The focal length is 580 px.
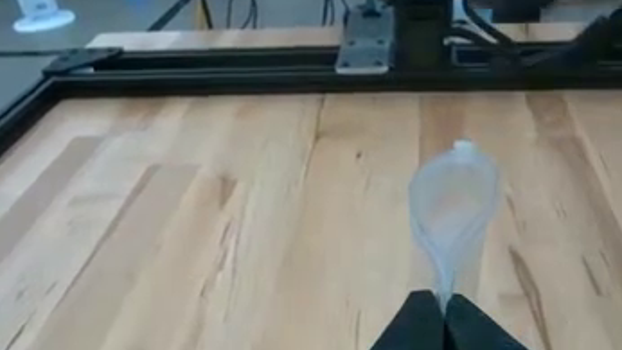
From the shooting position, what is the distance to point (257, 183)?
456 mm

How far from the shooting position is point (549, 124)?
18.94 inches

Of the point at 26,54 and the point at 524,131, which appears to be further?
the point at 26,54

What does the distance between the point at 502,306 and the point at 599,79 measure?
306mm

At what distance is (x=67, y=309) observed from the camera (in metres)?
0.365

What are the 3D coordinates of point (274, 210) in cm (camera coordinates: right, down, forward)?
(-2.5, 2.6, 42.4)

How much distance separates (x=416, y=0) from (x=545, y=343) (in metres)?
0.342

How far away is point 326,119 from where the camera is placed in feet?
1.743

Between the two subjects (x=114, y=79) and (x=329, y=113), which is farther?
(x=114, y=79)

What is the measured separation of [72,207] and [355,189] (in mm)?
211

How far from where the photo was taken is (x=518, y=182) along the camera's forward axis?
419mm

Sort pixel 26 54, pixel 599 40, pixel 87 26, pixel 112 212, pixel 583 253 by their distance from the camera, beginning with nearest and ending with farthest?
pixel 583 253 < pixel 112 212 < pixel 599 40 < pixel 26 54 < pixel 87 26

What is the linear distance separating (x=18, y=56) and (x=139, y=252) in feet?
9.103

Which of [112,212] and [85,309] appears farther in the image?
[112,212]

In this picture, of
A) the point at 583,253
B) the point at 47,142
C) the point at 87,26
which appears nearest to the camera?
the point at 583,253

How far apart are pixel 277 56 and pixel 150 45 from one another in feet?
0.528

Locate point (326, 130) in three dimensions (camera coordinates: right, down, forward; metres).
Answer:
(0.015, -0.038, 0.515)

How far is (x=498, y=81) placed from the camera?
0.539 metres

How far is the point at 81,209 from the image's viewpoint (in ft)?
1.489

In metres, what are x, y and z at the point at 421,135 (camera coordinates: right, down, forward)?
(0.094, -0.033, 0.489)

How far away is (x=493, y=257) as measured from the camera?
0.355 metres

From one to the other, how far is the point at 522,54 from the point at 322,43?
0.210 metres

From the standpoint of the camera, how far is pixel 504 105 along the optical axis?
520mm
